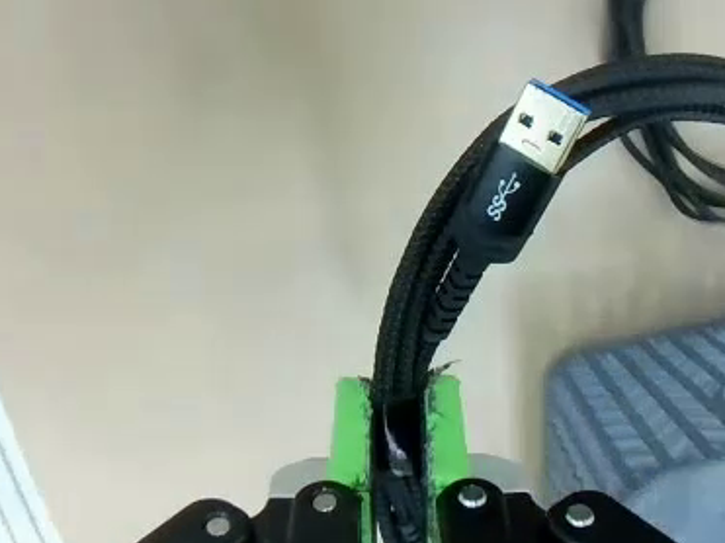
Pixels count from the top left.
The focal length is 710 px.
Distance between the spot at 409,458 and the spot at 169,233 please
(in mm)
approximately 203 mm
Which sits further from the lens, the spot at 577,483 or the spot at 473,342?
the spot at 473,342
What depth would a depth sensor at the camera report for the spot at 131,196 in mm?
approximately 309 mm
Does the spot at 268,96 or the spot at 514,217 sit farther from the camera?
the spot at 268,96
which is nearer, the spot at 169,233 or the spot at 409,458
the spot at 409,458
